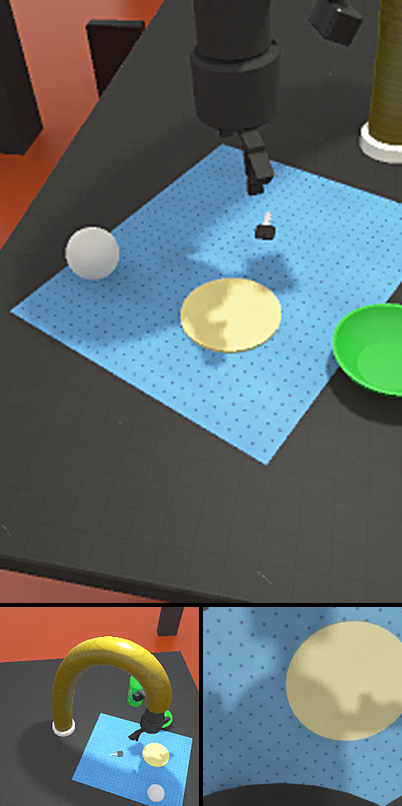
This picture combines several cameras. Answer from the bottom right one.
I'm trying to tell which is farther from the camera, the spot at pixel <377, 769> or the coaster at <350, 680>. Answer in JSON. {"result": "spot at pixel <377, 769>"}
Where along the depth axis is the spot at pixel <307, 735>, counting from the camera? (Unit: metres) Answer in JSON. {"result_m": 0.288}
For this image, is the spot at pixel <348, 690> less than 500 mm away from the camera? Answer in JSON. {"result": true}
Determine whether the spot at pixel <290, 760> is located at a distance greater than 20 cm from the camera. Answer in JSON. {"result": true}
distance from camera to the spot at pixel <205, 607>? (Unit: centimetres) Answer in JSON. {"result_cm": 23.8}
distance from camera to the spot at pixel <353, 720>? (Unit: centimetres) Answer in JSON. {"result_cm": 27.8}
